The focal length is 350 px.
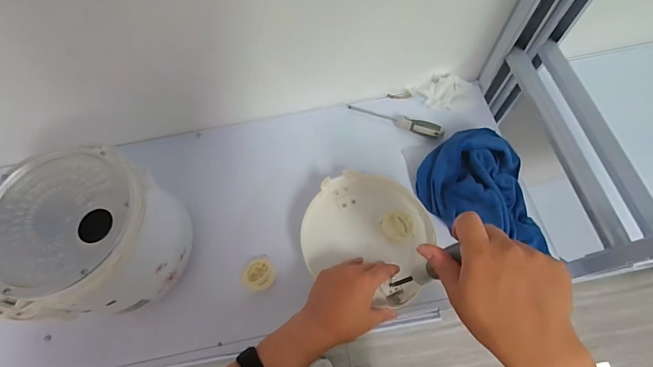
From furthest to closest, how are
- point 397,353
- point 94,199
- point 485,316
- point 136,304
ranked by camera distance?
point 397,353, point 136,304, point 94,199, point 485,316

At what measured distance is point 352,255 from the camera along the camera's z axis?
0.535 meters

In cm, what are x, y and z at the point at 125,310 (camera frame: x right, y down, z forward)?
(-28.9, 18.2, 49.6)

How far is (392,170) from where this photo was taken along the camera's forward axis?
63.7cm

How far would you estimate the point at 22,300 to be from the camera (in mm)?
384

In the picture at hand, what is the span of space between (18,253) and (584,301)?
1.974m

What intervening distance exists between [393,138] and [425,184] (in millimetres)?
115

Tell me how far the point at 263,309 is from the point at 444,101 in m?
0.539

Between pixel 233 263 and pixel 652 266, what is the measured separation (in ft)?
5.523

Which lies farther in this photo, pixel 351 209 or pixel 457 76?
pixel 457 76

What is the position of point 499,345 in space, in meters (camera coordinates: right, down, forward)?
(0.138, 0.129, 0.276)

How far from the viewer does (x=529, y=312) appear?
27.1cm

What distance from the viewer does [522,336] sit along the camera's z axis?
10.52 inches

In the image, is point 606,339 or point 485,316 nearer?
point 485,316

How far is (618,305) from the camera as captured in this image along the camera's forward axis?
1.496 metres

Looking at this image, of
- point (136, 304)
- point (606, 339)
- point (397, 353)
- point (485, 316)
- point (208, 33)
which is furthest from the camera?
point (606, 339)

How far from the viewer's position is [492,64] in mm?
655

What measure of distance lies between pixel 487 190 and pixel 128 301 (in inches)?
21.63

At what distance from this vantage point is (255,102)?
2.348ft

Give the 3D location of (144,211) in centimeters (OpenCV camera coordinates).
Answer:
(-22.6, 3.5, 42.9)

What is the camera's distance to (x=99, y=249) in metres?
0.401

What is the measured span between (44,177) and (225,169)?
0.286 m

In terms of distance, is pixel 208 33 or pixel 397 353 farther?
pixel 397 353
